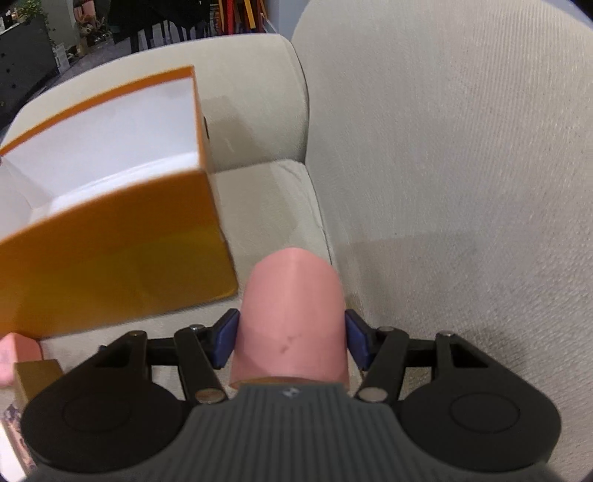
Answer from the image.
i need the depth for the spot at (x=192, y=125)
(Unit: m) -> About 0.269 metres from the camera.
How far would I have to move to get from the pink cylinder seen at (x=292, y=315) to the open orange box seen at (x=111, y=252) in a straight line? (Unit: m) -> Close to 0.095 metres.
Is the spot at (x=342, y=172) in front of the spot at (x=214, y=201), as seen from the camera? -> Nope
Is the pink cylinder seen at (x=292, y=315) or the spot at (x=436, y=114) the nearer one? -> The pink cylinder seen at (x=292, y=315) sits closer.
I want to know how far the open orange box seen at (x=111, y=252) is from the camera. (Unit: m) -> 0.118 metres from the camera.
Which one is closer up, the spot at (x=385, y=29) or the spot at (x=89, y=264)? -> The spot at (x=89, y=264) is the nearer one.
